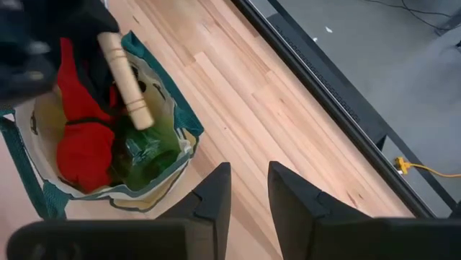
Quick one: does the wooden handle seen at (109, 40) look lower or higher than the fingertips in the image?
In the image, the wooden handle seen at (109, 40) appears higher than the fingertips.

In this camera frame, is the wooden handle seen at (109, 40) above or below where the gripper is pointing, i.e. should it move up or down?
Up, as the camera sees it.

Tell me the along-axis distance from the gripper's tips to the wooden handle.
About 13.0 centimetres.

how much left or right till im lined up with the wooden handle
11.9 centimetres left, approximately.

